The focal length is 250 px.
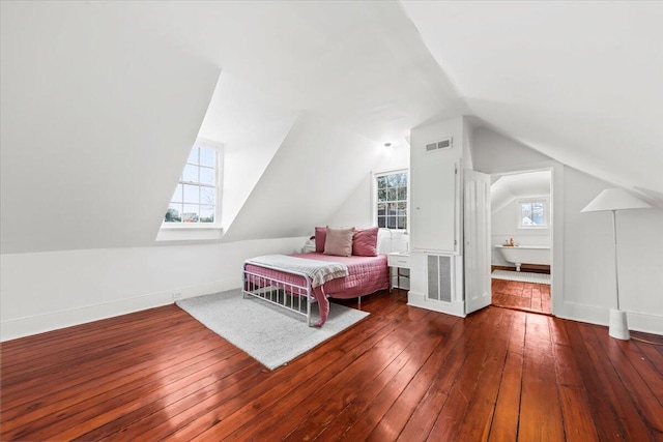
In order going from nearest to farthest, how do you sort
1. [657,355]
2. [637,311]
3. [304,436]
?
[304,436] → [657,355] → [637,311]

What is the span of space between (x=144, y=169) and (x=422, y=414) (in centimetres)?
322

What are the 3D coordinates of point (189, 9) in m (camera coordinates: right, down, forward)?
(-0.92, -1.37, 1.63)

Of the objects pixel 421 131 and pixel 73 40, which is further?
pixel 421 131

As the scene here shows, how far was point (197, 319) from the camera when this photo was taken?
2998 mm

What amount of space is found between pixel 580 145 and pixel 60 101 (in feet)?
13.3

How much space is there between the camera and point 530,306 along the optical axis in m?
3.38

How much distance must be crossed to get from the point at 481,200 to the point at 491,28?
2.67m

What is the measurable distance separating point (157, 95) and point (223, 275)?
288cm

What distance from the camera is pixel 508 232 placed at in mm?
6379

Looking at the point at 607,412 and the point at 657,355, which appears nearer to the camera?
the point at 607,412

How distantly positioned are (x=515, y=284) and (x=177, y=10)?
591 centimetres

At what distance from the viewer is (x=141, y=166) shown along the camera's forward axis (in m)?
2.58

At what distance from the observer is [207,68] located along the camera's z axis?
2.20 metres

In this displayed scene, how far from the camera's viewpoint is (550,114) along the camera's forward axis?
5.73 feet

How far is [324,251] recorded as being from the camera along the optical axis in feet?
14.8

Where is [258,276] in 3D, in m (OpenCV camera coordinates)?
(-1.04, 0.80, 3.59)

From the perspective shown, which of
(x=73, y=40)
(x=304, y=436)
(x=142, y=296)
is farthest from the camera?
(x=142, y=296)

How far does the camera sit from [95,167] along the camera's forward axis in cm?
237

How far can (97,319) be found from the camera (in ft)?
9.87

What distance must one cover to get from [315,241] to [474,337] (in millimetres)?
3020

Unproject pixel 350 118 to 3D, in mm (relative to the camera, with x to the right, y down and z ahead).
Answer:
(252, -1346, 3299)

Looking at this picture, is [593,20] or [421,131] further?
[421,131]
